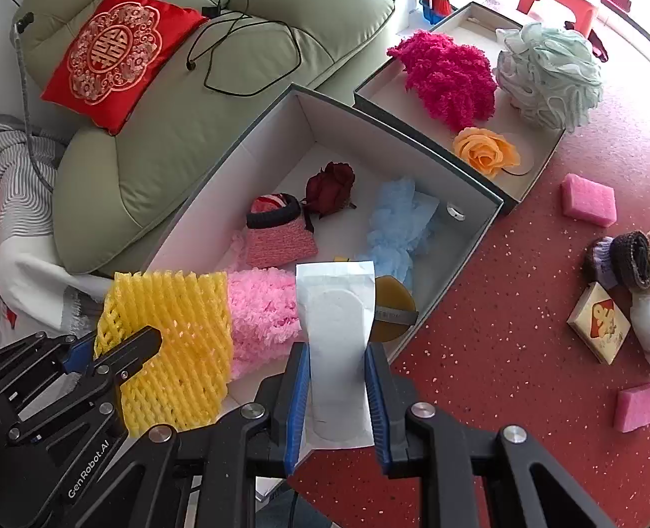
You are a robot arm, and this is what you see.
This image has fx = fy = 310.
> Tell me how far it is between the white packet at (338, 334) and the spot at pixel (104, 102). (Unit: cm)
85.8 cm.
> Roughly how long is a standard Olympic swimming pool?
50 metres
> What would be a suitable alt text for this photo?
Robot grippers work over an open box of assorted soft items beside a green padded seat.
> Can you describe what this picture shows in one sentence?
Two black grippers reach over an open grey box holding colourful items, with a white packet between one gripper's jaws and more objects scattered on a speckled red surface.
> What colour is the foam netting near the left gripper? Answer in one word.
Yellow
